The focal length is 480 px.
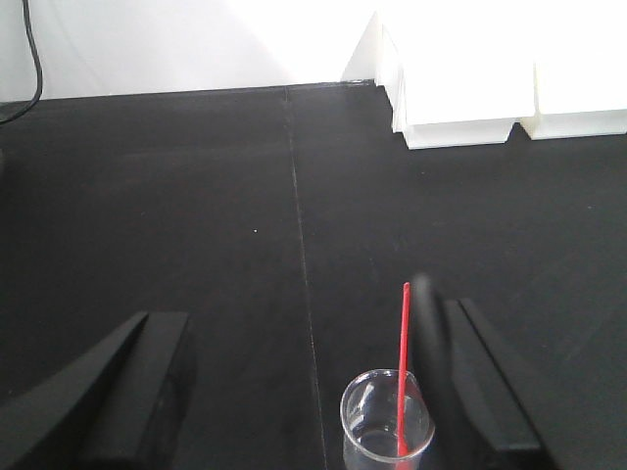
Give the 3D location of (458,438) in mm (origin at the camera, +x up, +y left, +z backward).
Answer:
(-38, -26, -83)

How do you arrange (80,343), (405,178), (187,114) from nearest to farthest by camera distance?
(80,343) < (405,178) < (187,114)

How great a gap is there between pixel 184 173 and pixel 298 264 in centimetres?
21.7

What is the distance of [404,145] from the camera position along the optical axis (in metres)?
0.642

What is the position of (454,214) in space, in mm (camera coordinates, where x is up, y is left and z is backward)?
(-1, -166, -537)

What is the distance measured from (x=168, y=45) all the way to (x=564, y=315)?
62.9 cm

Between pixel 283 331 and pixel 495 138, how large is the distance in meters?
0.389

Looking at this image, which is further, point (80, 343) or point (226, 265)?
point (226, 265)

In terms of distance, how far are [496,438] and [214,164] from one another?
0.581 meters

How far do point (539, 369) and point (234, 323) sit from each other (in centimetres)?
25.9

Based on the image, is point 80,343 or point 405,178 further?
point 405,178

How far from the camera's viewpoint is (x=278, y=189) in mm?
583

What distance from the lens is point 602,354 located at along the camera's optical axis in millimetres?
403

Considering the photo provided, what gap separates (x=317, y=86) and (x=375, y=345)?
0.479 metres

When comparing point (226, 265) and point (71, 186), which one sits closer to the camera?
point (226, 265)

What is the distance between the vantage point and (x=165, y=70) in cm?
75.5

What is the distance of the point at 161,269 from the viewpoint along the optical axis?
0.492m

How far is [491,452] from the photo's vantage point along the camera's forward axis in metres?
0.072

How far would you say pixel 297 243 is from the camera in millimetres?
513

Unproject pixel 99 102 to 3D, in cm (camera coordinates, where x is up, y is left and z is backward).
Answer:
(17.5, 32.0, -76.2)

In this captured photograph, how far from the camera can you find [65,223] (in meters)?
0.552

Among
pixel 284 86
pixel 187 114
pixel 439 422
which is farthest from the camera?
pixel 284 86

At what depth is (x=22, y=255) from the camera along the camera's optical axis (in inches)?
20.35
